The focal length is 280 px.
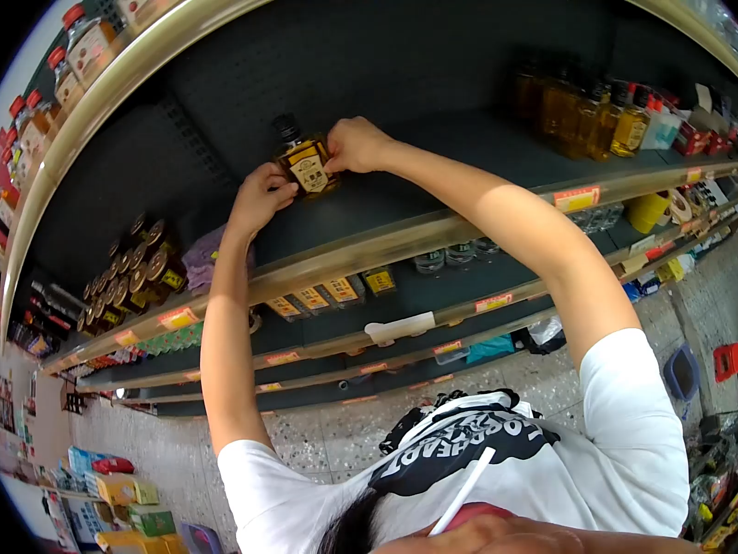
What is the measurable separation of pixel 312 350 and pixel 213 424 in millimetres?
380

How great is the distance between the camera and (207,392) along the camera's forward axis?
273mm

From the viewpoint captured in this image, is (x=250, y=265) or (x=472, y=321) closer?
(x=250, y=265)

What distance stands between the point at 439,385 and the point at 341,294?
949 mm

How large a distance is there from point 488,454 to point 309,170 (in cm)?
40.7

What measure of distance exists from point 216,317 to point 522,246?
33.5cm

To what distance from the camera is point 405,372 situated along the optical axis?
3.850ft

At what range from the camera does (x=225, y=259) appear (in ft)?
0.996

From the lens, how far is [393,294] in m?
0.685

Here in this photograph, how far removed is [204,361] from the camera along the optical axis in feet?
0.929

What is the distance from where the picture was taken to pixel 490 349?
1169 mm

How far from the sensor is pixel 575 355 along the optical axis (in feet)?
0.622

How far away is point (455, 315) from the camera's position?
2.001 ft

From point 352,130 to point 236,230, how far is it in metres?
0.179

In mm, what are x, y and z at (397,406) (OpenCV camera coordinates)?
(139, 657, 1334)

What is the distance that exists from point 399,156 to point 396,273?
0.413 meters

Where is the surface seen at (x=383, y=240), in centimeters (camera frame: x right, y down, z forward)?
(1.8, -4.6, 35.9)

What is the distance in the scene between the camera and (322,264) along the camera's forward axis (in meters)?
0.365

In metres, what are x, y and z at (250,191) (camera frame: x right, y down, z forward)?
(-0.154, -0.109, 0.330)
